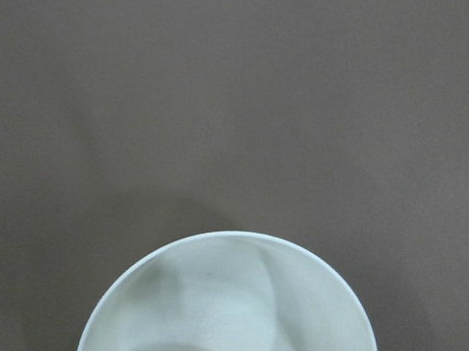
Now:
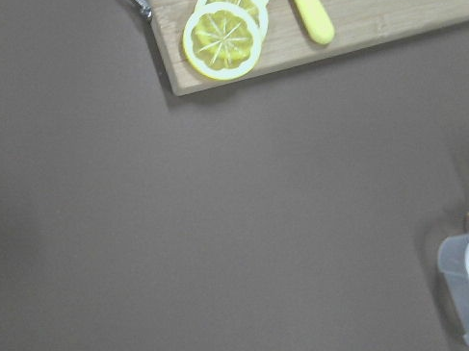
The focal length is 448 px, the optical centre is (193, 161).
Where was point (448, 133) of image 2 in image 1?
out of view
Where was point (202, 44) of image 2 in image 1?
out of view
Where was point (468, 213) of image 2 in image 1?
out of view
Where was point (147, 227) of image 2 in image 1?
out of view
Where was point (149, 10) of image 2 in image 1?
out of view
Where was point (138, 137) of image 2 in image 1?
out of view
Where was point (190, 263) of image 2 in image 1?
out of view
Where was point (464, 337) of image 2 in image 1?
out of view
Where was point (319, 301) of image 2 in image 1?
out of view
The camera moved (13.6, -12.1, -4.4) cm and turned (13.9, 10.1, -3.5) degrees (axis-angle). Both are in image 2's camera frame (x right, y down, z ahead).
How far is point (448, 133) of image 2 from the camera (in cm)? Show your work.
Same point in image 1: out of view, so can't triangulate
Estimated depth ≈ 39.4 cm
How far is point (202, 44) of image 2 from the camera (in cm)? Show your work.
Same point in image 1: out of view, so can't triangulate
Estimated depth ≈ 32.4 cm
